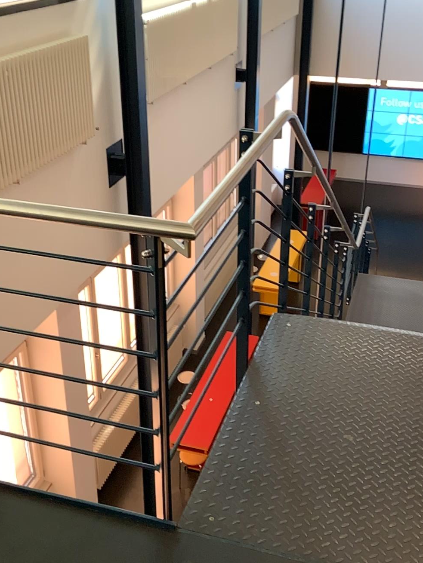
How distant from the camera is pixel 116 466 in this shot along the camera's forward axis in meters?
2.15

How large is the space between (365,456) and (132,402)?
31.7 inches

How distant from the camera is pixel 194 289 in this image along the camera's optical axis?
2.13 metres

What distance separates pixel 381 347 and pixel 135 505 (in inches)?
51.7

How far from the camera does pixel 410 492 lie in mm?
2182

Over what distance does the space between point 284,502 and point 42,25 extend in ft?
11.7

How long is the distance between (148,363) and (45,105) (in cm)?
300

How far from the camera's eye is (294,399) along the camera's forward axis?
2.61 meters

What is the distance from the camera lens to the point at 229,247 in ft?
8.34

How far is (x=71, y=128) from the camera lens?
4783 millimetres

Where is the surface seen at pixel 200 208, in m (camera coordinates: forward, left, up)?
(1.83, 0.03, 0.20)

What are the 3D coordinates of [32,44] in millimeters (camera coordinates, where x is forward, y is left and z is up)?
(4313, 1136, 1508)

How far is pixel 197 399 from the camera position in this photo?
2335 millimetres

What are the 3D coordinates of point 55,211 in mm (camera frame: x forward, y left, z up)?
(1658, 377, 168)

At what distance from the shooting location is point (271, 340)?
9.67 feet

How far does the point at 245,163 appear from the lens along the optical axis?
2.21 m
